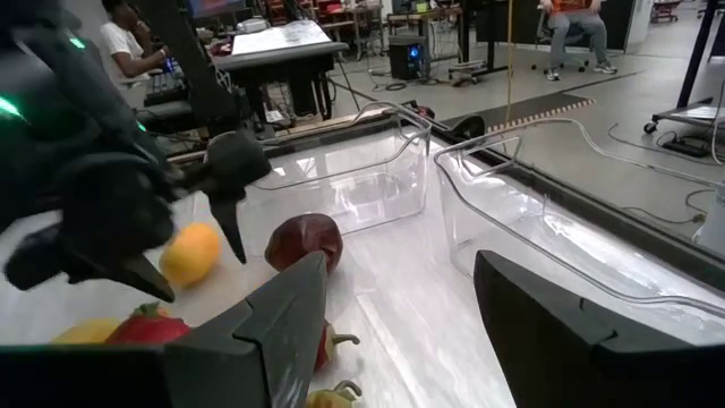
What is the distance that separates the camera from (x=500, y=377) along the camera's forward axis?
10.50 inches

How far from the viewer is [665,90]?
328.2 centimetres

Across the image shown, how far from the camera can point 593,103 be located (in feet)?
10.695

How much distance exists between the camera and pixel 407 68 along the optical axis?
15.645 ft

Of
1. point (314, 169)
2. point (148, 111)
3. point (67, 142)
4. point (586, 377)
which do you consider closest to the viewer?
point (586, 377)

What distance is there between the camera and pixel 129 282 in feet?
0.909

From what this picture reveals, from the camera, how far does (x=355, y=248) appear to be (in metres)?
0.430

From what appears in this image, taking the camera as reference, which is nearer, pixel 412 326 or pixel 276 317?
pixel 276 317

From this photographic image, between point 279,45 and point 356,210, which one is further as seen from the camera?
point 279,45

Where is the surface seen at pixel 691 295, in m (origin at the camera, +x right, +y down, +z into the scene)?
(0.268, 0.072, 0.300)

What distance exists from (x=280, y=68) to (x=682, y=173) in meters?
2.348

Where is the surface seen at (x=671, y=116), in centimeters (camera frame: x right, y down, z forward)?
(215.8, -63.6, 257.1)

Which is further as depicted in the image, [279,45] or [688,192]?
[688,192]

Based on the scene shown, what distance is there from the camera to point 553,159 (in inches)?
97.86

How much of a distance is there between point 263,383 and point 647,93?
4.229m

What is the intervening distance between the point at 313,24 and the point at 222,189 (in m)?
1.151

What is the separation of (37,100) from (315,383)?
0.250m

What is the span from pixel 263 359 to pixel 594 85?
4.478 meters

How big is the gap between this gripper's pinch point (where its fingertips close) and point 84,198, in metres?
0.203

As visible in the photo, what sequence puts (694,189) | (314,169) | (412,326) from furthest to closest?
(694,189) → (314,169) → (412,326)

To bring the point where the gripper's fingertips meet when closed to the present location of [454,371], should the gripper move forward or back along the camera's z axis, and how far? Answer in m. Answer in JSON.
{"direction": "forward", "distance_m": 0.168}

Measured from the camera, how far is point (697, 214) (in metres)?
1.772

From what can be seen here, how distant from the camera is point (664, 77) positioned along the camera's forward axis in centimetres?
358.1

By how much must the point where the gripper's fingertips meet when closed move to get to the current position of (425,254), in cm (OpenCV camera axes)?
(5.6, 3.3, 29.2)

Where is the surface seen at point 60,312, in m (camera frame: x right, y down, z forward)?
(-0.320, 0.111, 0.386)

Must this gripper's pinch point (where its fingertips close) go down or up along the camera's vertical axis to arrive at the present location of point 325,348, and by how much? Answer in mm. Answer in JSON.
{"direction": "down", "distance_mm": 92}

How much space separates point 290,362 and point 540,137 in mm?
3102
